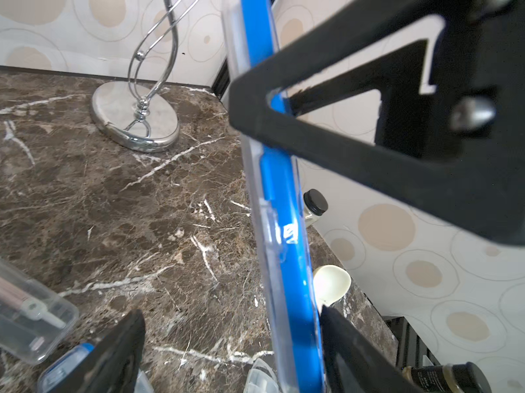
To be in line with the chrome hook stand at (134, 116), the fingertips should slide 159mm left.
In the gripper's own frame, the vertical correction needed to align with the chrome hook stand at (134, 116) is 34mm up.
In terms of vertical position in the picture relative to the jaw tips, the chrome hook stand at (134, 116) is further up.
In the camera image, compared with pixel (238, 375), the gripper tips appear higher.
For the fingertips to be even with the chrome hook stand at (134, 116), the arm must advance 316mm.
